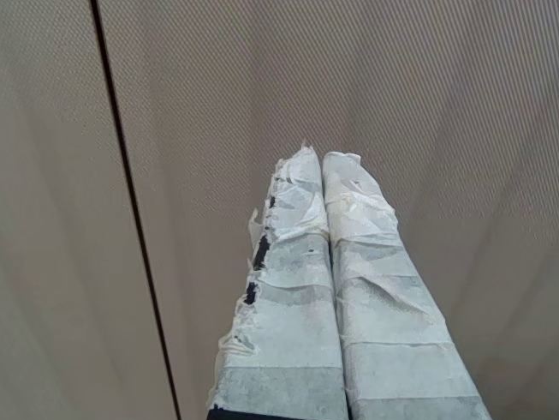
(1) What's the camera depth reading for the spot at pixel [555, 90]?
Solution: approximately 33.7 centimetres
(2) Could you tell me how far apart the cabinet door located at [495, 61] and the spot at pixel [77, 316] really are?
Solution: approximately 40.7 centimetres
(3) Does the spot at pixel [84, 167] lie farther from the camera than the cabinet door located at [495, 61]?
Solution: yes
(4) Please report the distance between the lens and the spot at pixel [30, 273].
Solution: approximately 46.3 centimetres
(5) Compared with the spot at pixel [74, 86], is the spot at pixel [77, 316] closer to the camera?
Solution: no
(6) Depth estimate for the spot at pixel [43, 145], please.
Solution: approximately 36.4 centimetres
